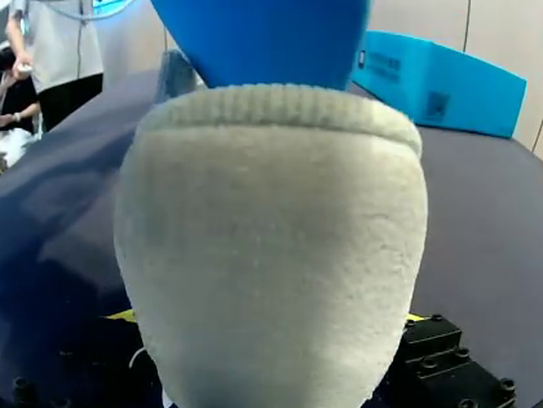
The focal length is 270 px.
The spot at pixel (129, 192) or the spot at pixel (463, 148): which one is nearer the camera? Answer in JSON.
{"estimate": "spot at pixel (129, 192)"}
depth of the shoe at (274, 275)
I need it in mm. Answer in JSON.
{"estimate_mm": 48}
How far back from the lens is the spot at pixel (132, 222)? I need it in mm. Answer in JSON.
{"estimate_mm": 51}
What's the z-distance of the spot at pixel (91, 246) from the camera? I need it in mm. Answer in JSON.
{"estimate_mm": 167}
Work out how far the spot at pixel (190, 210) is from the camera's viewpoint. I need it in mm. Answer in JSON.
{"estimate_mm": 47}
